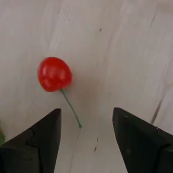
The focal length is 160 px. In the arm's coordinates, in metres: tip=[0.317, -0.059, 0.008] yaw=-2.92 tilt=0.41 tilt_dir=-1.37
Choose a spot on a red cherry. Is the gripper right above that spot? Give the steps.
Red cherry: at (54, 74)
Spot straight below the gripper: (81, 113)
Error right in the picture: about -0.020 m
Error up in the picture: about 0.027 m
Picture right, in the arm's axes = (cos(yaw), sin(yaw)) = (cos(-2.92), sin(-2.92)) = (-0.976, -0.220)
Picture up, in the arm's axes = (-sin(yaw), cos(yaw)) = (0.220, -0.976)
Move = error right * picture right + error up * picture up = -0.020 * (-0.976, -0.220) + 0.027 * (0.220, -0.976) = (0.025, -0.022) m
Target = tip + move = (0.317, -0.059) + (0.025, -0.022) = (0.342, -0.081) m
Distance to move = sqrt(0.025^2 + (-0.022)^2) = 0.033 m
Lined up (within 0.02 m)? 0.033 >= 0.02, so no
